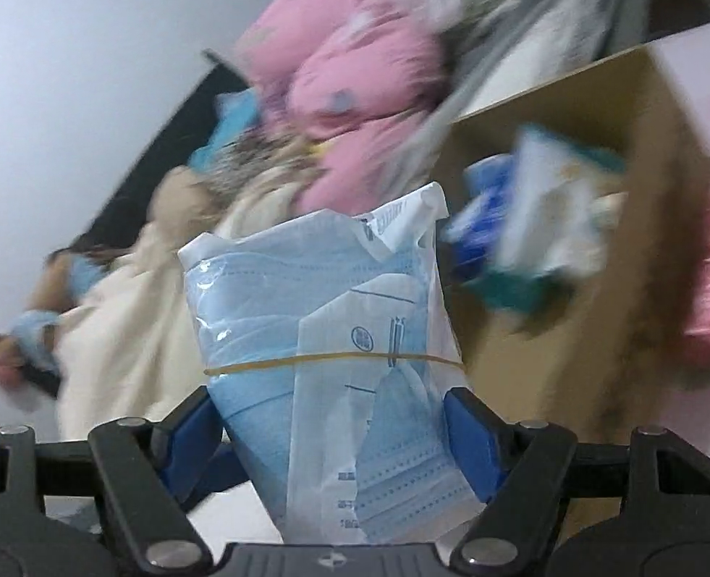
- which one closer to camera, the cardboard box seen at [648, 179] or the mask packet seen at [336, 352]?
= mask packet
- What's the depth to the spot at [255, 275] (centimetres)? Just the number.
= 12.2
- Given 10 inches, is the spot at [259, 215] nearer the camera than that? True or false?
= false
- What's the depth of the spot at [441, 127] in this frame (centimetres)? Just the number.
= 59.0
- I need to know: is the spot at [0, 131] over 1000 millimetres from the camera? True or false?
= true
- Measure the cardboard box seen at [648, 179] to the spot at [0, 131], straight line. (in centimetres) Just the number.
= 248.5
